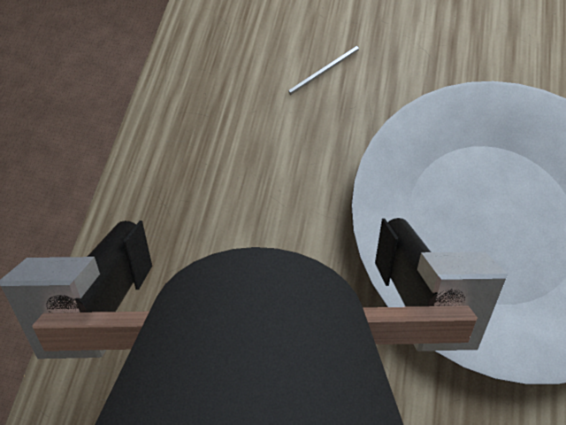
Depth of the plate near x=481, y=199 from the viewer? Answer in a sentence.
Answer: Relative to the camera, the plate near x=481, y=199 sits at a depth of 9.0 inches.
Which is further off, the point at x=473, y=352 or the point at x=144, y=107? Answer in a sentence.
Answer: Of the point at x=473, y=352 and the point at x=144, y=107, the one sitting further away is the point at x=144, y=107.
Which one is closer up, the point at x=353, y=143 or the point at x=27, y=228? Answer in a sentence.
Answer: Comparing the point at x=353, y=143 and the point at x=27, y=228, the smaller distance from the camera belongs to the point at x=353, y=143.
